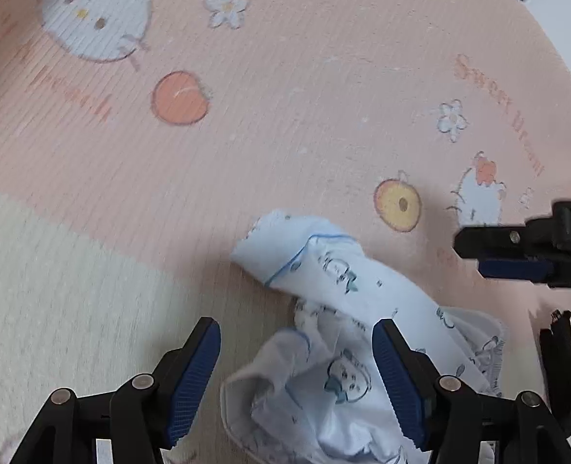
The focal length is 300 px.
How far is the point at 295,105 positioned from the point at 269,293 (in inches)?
7.61

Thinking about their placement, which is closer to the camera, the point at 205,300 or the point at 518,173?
the point at 205,300

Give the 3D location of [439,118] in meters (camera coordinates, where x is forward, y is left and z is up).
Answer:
(0.324, -0.194, 0.146)

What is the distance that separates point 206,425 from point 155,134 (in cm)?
23.1

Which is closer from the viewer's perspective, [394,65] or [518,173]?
[394,65]

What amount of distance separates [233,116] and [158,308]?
0.194m

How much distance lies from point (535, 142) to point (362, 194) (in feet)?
1.316

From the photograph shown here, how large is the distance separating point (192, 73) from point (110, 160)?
12.5cm

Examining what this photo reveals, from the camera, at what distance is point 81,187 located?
7.19 inches

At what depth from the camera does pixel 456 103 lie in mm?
322

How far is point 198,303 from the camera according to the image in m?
0.178

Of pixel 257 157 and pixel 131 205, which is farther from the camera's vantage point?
pixel 257 157

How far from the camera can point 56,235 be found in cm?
15.4

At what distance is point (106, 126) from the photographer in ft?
0.723

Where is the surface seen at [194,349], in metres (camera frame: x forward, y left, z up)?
(0.089, 0.030, -0.038)

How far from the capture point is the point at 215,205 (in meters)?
0.230

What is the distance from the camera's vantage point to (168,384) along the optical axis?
0.234 feet

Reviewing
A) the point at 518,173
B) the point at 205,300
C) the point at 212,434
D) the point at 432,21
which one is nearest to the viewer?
the point at 212,434

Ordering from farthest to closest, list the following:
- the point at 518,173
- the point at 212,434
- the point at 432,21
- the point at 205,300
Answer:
the point at 518,173
the point at 432,21
the point at 205,300
the point at 212,434

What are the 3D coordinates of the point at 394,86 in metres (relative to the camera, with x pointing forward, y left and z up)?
(0.302, -0.125, 0.171)

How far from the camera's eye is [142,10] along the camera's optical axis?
0.737ft

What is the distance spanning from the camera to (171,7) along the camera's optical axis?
0.768ft

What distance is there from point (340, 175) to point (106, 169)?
21.7cm
